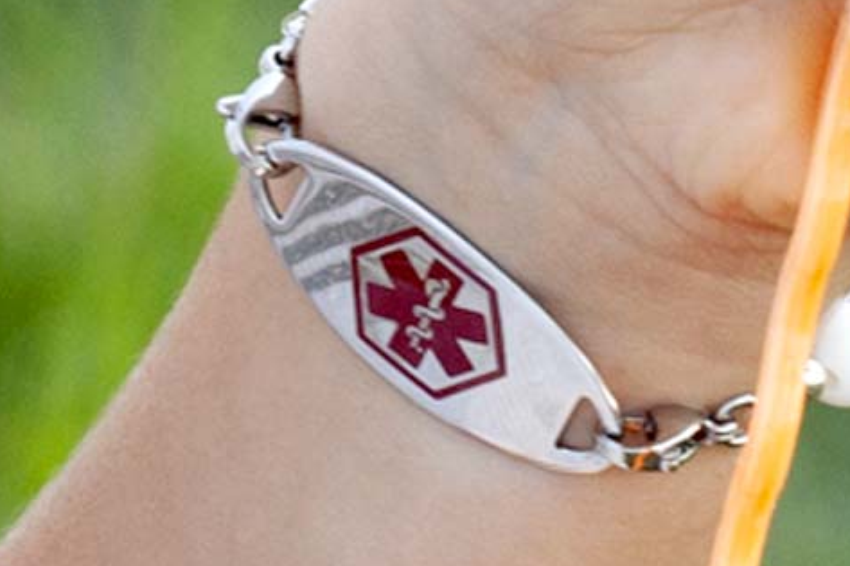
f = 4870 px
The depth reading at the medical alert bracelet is forty centimetres.
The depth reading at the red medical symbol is forty centimetres.
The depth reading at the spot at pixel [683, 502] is forty centimetres.
